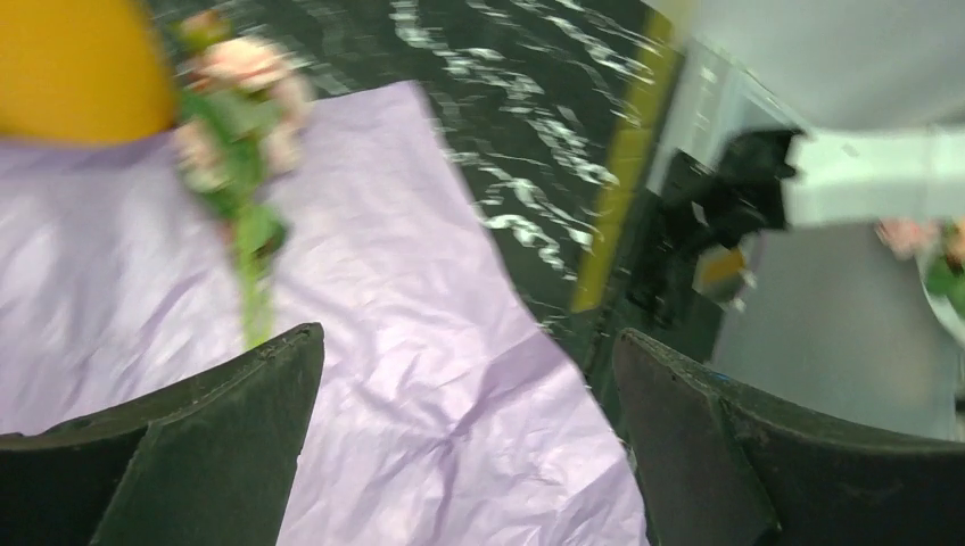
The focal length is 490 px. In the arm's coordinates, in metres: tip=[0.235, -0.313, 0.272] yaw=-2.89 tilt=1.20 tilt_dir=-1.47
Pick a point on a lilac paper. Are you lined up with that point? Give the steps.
Lilac paper: pixel (463, 454)
Spot straight below the gripper: (351, 390)
Error right in the picture ≈ 0.083 m
Error up in the picture ≈ -0.046 m
Picture right, in the arm's axes = (cos(yaw), sin(yaw)) = (cos(-2.89), sin(-2.89)) = (-0.969, -0.249)
Picture up, in the arm's axes = (-sin(yaw), cos(yaw)) = (0.249, -0.969)
Move = error right × picture right + error up × picture up = 0.083 × (-0.969, -0.249) + (-0.046) × (0.249, -0.969) = (-0.092, 0.024) m
New position = tip + move = (0.235, -0.313) + (-0.092, 0.024) = (0.143, -0.289) m
Distance to move = √((-0.092)² + 0.024²) = 0.095 m
Lined up (within 0.02 m)? 0.095 ≥ 0.02, so no
